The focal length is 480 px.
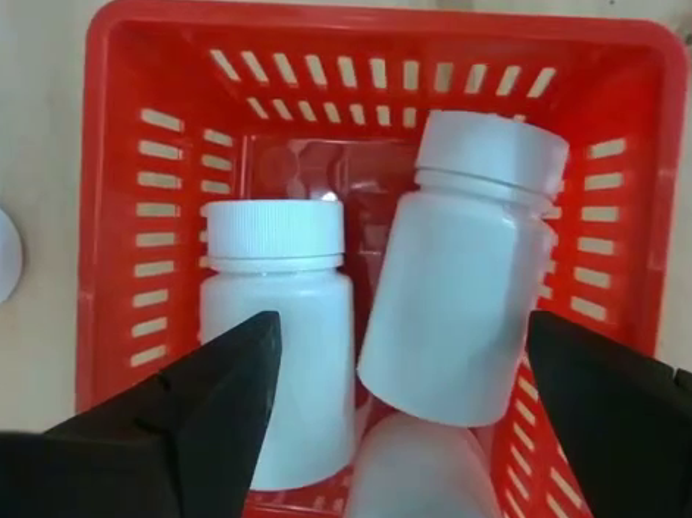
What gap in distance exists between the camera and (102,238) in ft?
0.332

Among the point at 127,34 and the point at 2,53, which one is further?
the point at 2,53

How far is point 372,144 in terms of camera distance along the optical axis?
0.145m

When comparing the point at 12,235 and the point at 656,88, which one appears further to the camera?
the point at 12,235

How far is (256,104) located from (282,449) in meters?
0.089

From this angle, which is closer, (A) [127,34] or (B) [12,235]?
(A) [127,34]

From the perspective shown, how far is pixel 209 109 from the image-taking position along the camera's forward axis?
0.128 m

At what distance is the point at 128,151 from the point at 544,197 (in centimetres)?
9.2

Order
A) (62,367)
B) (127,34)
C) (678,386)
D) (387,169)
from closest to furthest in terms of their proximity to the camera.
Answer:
(678,386) → (127,34) → (387,169) → (62,367)

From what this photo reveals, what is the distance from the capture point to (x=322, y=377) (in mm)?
115

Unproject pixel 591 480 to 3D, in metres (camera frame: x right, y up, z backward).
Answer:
(0.044, -0.040, -0.083)

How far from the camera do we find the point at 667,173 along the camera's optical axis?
8.5 cm

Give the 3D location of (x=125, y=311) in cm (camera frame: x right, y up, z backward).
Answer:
(-5.0, -1.2, -11.1)

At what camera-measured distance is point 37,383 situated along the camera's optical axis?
0.168m

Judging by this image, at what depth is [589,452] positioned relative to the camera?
8.3cm

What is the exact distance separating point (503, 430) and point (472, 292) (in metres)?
0.070

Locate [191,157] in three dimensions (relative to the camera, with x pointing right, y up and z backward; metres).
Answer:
(-0.041, 0.027, -0.129)

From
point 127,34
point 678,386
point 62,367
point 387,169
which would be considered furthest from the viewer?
point 62,367

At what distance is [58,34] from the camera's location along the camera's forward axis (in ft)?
0.511

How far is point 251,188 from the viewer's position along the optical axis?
5.92 inches

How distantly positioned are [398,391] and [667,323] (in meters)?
0.091

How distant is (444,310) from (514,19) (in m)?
0.059
